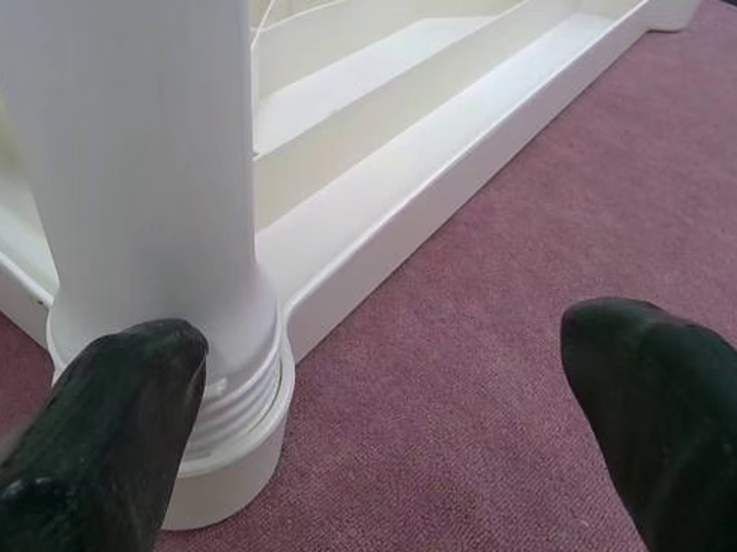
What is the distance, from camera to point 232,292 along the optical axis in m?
0.102

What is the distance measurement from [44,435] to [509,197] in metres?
0.209

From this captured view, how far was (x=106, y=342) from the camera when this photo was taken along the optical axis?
79 mm

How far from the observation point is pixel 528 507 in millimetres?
147

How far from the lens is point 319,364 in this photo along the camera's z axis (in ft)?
0.555

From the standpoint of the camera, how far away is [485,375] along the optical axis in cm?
17.5

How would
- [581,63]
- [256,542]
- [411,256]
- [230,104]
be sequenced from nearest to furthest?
[230,104] < [256,542] < [411,256] < [581,63]

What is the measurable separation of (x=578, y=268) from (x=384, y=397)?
0.095 meters

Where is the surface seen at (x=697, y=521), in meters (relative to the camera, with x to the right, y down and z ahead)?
(0.037, 0.028, 0.070)

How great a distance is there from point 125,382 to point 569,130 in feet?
0.894

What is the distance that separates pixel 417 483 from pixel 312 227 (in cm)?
9.1

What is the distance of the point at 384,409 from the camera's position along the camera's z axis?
161mm

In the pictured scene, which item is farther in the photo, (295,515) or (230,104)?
(295,515)

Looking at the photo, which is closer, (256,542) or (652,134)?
(256,542)

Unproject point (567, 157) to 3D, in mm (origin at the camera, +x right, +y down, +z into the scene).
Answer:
(89, -53, 278)

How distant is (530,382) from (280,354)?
0.082m

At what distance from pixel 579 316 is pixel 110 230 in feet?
0.248

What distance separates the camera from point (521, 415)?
0.166 m

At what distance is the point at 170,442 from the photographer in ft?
0.264

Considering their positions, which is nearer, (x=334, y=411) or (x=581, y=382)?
(x=581, y=382)

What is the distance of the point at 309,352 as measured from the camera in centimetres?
17.1

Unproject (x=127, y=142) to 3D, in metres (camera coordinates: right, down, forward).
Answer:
(-0.031, -0.017, 0.076)

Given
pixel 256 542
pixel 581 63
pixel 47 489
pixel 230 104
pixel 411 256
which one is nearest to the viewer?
pixel 47 489
